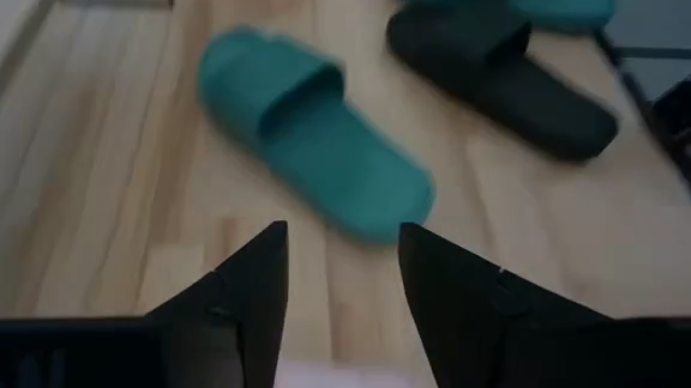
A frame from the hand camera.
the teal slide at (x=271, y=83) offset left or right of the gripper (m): left by 0.041
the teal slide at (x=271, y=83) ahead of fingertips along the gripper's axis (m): 0.214
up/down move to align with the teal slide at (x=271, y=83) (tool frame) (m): up by 0.020
